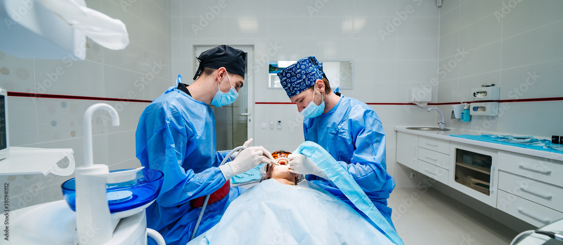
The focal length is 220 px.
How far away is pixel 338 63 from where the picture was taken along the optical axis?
326 cm

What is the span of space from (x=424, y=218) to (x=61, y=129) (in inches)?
136

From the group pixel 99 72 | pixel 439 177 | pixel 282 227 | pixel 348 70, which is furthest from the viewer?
pixel 348 70

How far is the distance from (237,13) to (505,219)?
3994mm

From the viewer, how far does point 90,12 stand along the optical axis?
49cm

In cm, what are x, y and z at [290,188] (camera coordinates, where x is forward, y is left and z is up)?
(120, -5, -35)

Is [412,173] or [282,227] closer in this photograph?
[282,227]

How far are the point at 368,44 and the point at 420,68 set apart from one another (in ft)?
2.78

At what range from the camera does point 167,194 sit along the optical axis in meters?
1.04

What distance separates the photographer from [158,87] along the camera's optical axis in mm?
2945

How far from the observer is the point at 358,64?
10.7ft

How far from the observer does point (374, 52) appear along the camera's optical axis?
128 inches

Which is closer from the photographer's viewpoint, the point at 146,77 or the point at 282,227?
the point at 282,227

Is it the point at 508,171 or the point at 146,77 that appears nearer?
the point at 508,171

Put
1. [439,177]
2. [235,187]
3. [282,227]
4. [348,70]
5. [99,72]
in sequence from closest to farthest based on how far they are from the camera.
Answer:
[282,227]
[235,187]
[99,72]
[439,177]
[348,70]

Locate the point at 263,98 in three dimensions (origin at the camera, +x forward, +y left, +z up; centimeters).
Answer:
(330, 27, 35)

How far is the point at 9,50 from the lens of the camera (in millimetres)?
570

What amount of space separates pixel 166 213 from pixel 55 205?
487 millimetres

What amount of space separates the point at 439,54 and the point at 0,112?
4160 millimetres

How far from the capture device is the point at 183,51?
3.26 metres

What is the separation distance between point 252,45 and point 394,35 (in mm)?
2052

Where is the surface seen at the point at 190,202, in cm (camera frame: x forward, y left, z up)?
(124, 50, -44)

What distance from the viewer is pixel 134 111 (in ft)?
8.21
